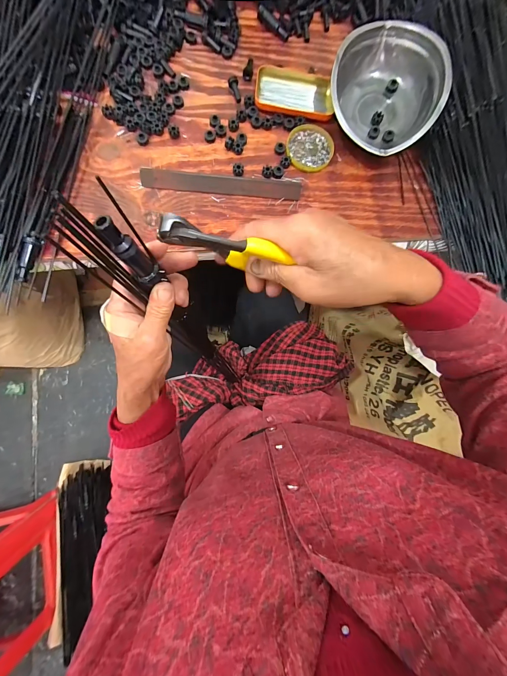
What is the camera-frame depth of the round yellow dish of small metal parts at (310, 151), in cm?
47.7
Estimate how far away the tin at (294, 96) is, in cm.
48.4
